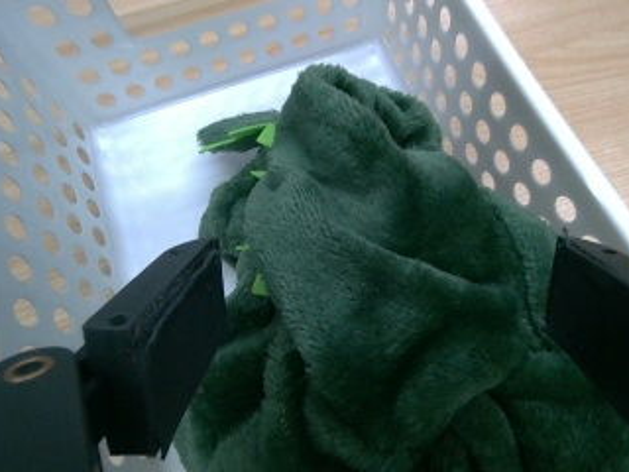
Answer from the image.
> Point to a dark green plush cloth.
(398, 294)
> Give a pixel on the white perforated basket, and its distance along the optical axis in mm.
(42, 158), 165 millimetres
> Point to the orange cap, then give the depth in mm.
This photo doesn't show any orange cap.
